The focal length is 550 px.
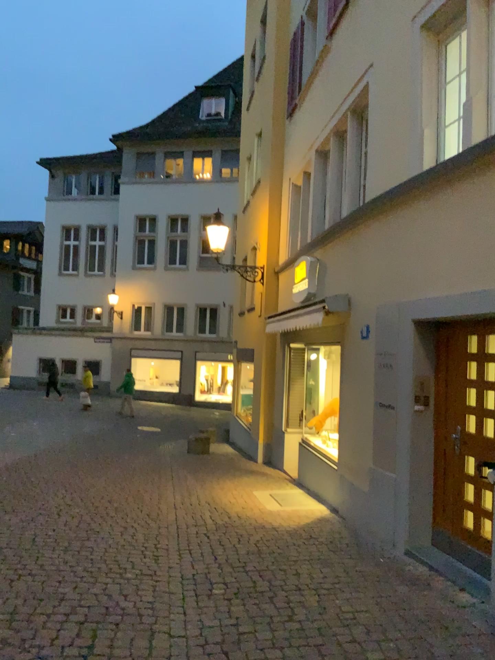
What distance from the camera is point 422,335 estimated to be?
16.3ft

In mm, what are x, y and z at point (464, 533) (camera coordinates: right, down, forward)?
(1767, 1713, 4449)

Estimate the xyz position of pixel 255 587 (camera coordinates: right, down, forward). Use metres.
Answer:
(0.06, 1.85, 3.82)

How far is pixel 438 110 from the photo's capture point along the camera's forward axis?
187 inches

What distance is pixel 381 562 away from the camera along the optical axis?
14.5 ft

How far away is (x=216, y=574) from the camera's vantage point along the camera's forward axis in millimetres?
4039

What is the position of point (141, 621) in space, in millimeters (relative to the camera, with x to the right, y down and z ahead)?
(-620, 1768, 3244)

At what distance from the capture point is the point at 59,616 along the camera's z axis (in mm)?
3195

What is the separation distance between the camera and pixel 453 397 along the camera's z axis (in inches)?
183

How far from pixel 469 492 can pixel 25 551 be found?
3.50 meters

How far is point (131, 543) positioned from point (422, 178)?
396 cm

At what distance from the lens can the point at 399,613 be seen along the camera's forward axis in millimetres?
3443

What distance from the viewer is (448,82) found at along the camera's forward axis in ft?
15.3

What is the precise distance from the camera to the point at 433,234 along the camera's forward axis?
457cm
